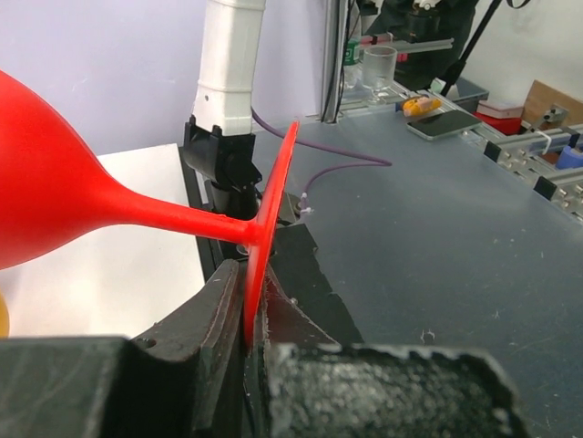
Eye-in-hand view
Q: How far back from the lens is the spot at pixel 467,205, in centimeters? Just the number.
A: 61.8
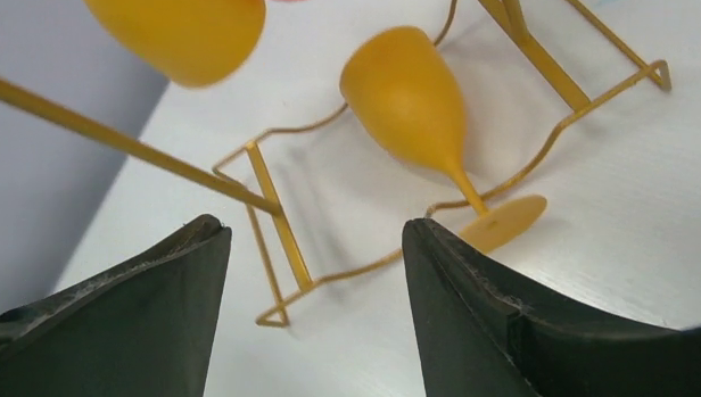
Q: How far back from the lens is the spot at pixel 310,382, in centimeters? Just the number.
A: 40.3
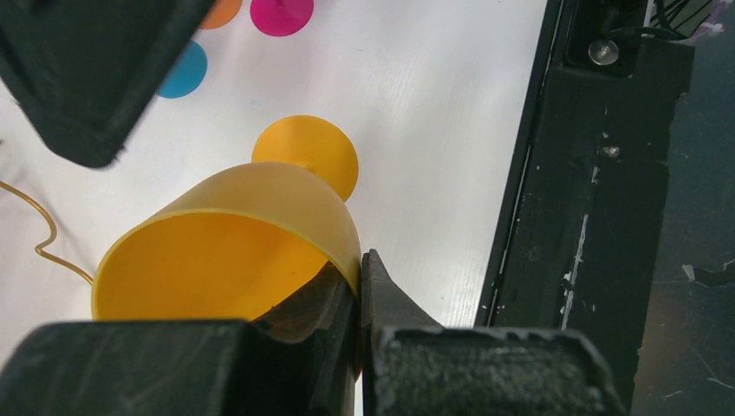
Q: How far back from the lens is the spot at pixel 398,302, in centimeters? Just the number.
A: 9.1
